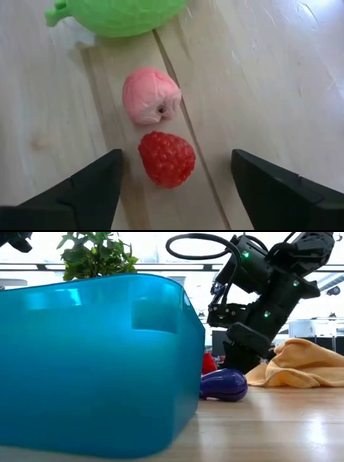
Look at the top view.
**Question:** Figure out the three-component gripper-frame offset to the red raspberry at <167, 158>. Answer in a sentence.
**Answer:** I can touch the red raspberry at <167, 158> with my fingertips by moving 0.8 centimeters to the left, 0.7 centimeters up and 1.2 centimeters back.

